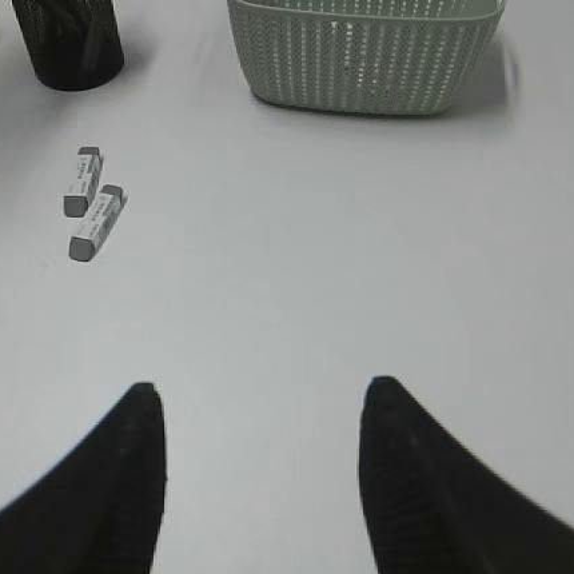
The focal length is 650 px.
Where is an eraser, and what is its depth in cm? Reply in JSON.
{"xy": [78, 199], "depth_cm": 44.8}
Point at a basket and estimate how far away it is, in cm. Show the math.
Position in the image: (357, 56)
Edge pixels: (239, 57), (479, 57)
Size in the image = 479 − 239 = 240 px
True size ≈ 17.0 cm
Distance = focal length × true size ÷ size in the image = 650 × 17.0 ÷ 240 = 46.0 cm
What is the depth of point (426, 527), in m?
0.083
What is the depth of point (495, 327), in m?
0.386
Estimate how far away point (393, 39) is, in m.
0.443
